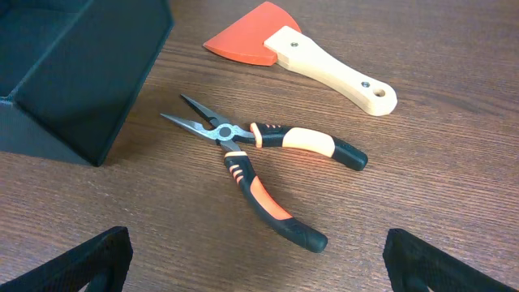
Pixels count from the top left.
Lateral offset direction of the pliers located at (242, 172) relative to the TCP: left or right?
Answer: left
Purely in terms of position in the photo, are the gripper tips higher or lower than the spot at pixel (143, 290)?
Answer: higher
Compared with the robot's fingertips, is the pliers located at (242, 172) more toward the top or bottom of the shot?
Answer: top
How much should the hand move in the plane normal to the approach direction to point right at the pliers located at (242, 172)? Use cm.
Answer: left 1.0 centimetres, down 2.3 centimetres
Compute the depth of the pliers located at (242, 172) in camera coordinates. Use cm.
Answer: 18.4 centimetres
